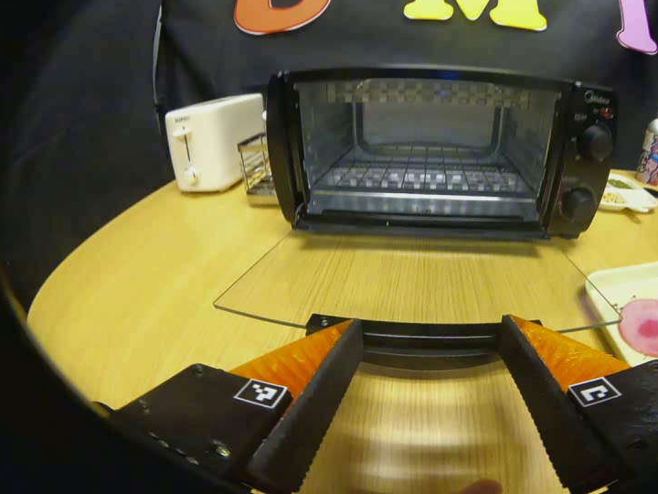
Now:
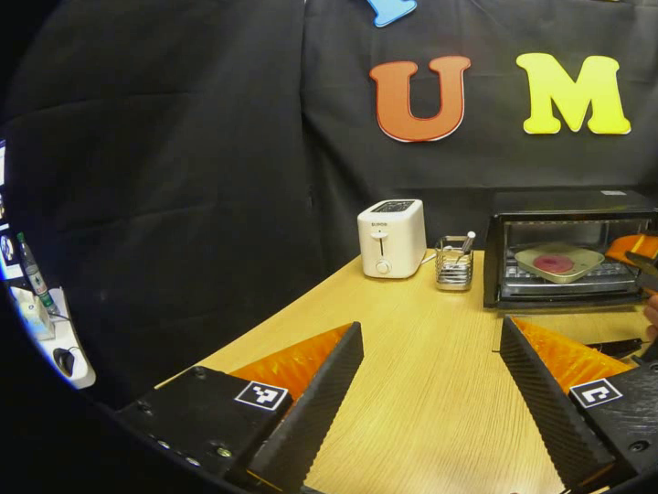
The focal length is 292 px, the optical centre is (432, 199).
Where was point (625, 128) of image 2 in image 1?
[539, 24]
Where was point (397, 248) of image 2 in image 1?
[205, 150]
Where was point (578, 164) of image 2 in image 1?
[472, 55]
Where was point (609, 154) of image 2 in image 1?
[515, 50]
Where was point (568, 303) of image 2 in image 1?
[421, 231]
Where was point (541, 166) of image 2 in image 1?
[422, 55]
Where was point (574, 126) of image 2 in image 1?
[471, 14]
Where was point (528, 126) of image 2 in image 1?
[410, 10]
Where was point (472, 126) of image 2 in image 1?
[341, 13]
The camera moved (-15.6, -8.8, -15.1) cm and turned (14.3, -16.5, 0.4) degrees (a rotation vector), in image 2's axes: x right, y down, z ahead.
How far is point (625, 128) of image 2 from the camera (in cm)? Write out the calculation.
In image 1: (539, 24)
Lens distortion: too large to triangulate
Depth by eye ≈ 67.9 cm
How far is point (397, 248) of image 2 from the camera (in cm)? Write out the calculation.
In image 1: (205, 150)
Lens distortion: too large to triangulate
Depth by eye ≈ 56.5 cm
